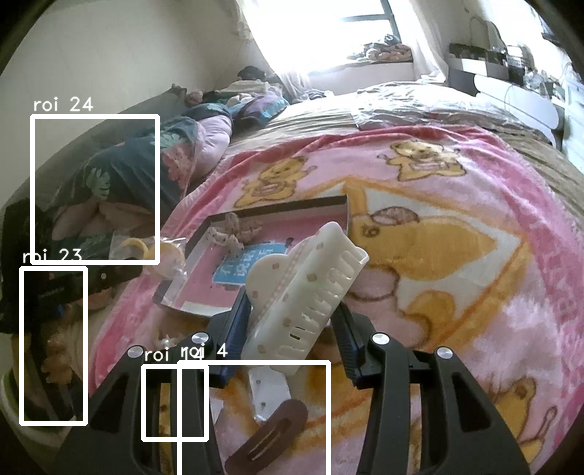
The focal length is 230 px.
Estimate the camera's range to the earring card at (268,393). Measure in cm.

18.8

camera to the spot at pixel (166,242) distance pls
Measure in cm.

19.4

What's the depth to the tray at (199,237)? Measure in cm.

43.7

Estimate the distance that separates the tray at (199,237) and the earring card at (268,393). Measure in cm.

33.8

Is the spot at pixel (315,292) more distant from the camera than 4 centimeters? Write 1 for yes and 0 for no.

1

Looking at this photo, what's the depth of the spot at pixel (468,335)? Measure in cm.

16.2

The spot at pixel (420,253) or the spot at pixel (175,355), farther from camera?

spot at pixel (420,253)

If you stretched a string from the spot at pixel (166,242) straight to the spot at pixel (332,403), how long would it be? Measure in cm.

22.2

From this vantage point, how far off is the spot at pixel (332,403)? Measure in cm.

17.0

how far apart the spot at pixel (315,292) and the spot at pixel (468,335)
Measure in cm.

20.5

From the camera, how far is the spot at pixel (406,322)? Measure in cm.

20.7

